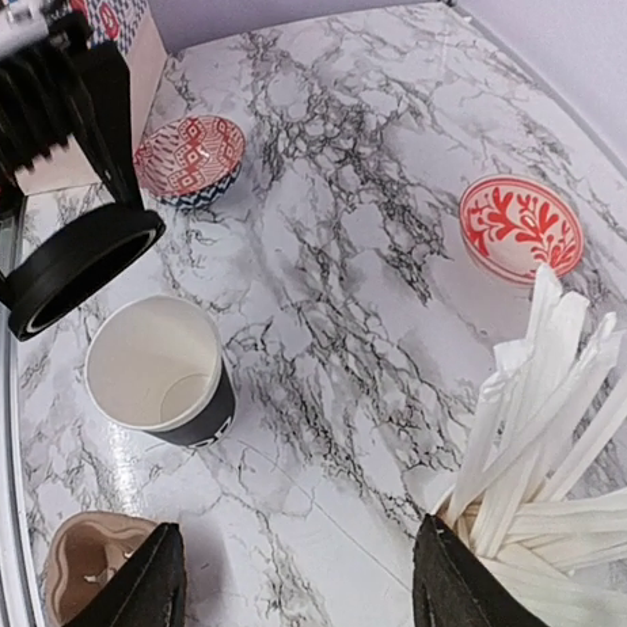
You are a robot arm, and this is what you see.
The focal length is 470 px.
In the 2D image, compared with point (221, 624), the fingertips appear higher.
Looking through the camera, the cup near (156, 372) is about 33.4 cm away.
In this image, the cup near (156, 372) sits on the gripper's left.
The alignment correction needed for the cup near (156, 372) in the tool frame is 10.2 cm to the left and 10.1 cm down.
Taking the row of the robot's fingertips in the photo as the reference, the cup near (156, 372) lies above it.
